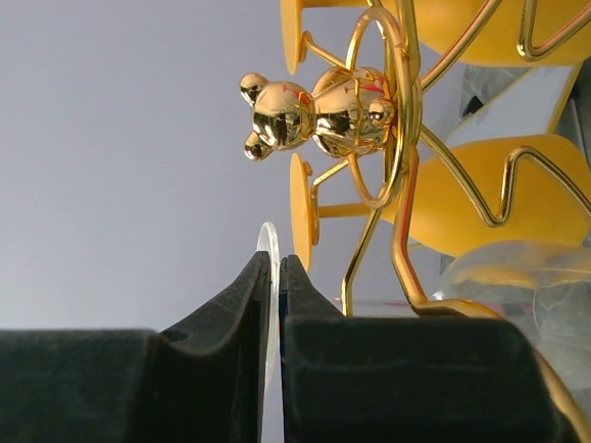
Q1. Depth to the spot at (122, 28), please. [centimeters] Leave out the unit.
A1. 53.1

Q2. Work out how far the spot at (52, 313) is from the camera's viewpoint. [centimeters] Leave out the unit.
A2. 71.6

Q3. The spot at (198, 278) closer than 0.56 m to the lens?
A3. nope

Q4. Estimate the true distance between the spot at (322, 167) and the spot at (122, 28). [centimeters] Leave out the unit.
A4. 35.1

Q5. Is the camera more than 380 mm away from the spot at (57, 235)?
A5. yep

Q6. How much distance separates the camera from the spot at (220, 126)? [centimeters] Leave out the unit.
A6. 61.0

